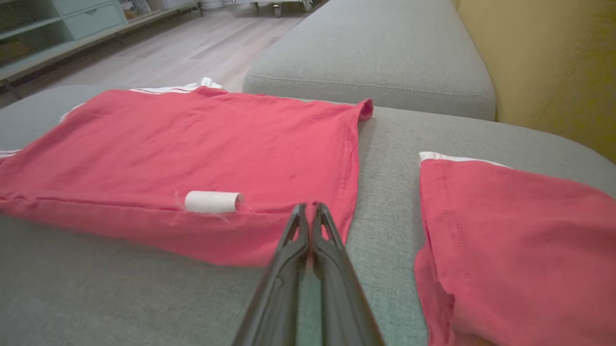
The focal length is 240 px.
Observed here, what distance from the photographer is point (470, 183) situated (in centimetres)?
17.0

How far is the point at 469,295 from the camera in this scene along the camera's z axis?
0.12 metres

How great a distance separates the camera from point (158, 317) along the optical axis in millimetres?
156

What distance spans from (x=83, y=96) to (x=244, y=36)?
5.950 ft

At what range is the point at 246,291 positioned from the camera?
0.16 m

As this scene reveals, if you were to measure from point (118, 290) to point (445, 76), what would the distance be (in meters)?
0.58

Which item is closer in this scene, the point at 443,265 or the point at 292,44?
the point at 443,265

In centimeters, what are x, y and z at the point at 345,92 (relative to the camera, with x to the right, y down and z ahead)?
(7.6, -20.2, 48.3)

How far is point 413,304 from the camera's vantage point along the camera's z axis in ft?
0.51

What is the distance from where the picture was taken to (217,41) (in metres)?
1.83

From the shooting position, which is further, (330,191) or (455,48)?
(455,48)

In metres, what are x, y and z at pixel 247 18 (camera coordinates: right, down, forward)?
(-0.598, -1.697, 2.278)

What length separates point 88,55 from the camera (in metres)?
1.83

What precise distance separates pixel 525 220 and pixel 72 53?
2833 mm

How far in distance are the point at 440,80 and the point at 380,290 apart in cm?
45.1

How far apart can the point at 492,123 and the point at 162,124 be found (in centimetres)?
43.9

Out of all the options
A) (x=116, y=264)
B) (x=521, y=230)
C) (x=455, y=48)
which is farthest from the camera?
(x=455, y=48)

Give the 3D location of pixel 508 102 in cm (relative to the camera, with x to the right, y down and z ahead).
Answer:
(37.9, -17.1, 43.7)

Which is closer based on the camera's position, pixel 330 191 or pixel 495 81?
pixel 330 191

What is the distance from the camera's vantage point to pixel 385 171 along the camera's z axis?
234mm

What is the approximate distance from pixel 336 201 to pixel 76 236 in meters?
0.23

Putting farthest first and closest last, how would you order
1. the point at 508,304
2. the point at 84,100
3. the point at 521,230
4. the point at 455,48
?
1. the point at 455,48
2. the point at 84,100
3. the point at 521,230
4. the point at 508,304

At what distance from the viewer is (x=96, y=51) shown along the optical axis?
1.91m
